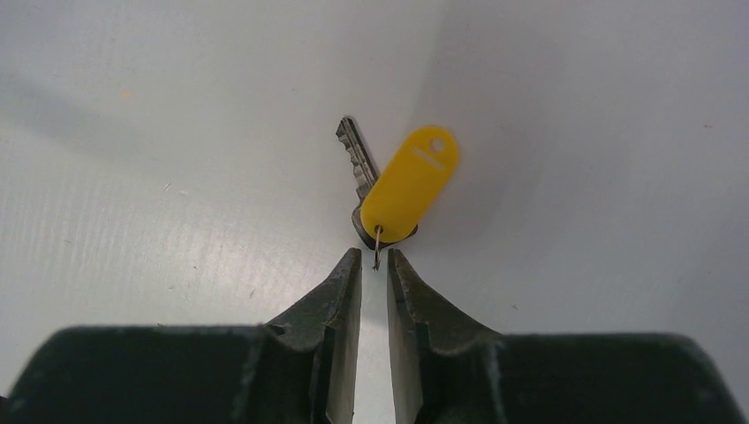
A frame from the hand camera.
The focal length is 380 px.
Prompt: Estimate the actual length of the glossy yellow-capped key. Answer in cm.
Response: 4.9 cm

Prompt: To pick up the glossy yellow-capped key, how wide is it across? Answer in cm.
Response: 2.1 cm

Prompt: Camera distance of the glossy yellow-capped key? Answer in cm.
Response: 14.4 cm

